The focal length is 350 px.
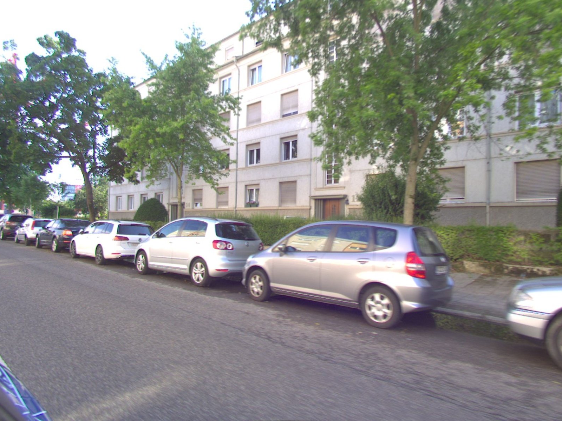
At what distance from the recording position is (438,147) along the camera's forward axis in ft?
37.4

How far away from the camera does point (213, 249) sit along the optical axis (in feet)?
25.1

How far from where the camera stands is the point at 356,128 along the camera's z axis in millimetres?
7953

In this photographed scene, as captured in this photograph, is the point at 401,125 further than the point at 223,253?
Yes

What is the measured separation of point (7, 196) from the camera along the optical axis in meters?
45.0

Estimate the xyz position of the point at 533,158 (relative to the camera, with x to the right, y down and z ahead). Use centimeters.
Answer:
(1063, -212, 1451)

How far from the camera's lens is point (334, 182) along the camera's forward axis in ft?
71.1

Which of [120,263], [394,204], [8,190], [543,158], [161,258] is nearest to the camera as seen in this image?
[161,258]

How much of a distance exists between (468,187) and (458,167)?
1106 mm

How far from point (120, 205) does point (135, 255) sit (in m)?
36.0

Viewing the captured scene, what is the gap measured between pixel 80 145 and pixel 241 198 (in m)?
11.2

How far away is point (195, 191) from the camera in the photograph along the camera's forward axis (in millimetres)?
31468

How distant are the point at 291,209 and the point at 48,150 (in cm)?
1496

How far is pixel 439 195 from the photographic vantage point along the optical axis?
13429mm

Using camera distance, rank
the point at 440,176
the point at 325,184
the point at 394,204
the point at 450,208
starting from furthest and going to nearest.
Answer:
the point at 325,184
the point at 450,208
the point at 394,204
the point at 440,176

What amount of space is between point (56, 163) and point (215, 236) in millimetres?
17920

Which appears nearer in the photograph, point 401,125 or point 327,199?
point 401,125

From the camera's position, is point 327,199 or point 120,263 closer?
point 120,263

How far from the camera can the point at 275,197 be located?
80.3 feet

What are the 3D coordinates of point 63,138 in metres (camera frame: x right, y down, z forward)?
(-13.46, -4.35, 21.98)

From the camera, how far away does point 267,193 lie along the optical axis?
25053 mm

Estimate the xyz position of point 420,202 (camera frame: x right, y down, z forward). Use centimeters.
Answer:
(524, -30, 1304)

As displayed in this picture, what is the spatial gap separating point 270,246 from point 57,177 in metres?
32.5
